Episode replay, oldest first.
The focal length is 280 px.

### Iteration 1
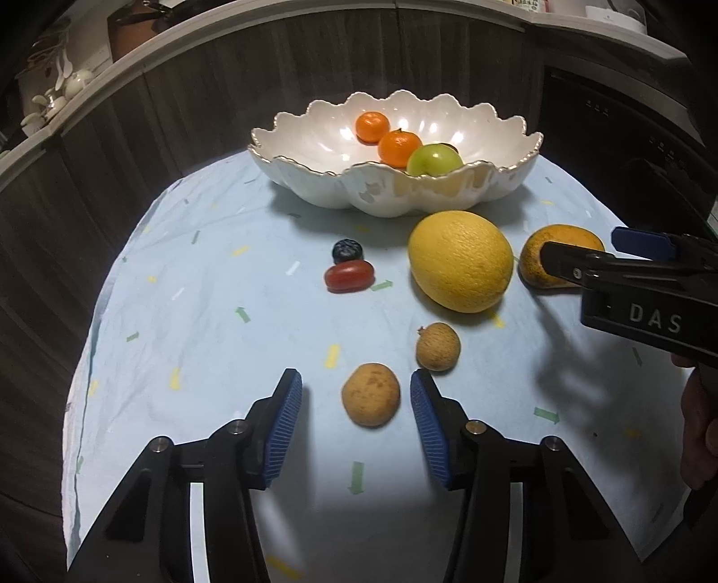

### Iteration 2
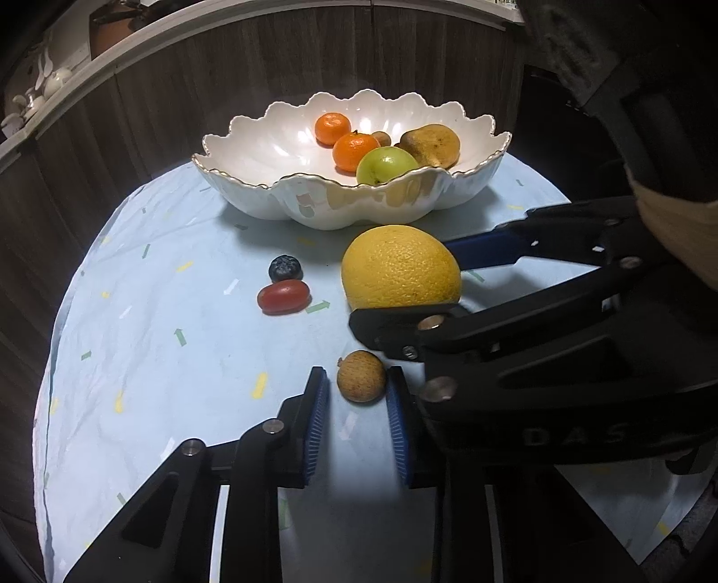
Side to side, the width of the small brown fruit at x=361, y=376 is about 2cm.
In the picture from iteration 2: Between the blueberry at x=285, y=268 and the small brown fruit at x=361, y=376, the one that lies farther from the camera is the blueberry.
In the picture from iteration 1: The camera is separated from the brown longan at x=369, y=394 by 10cm.
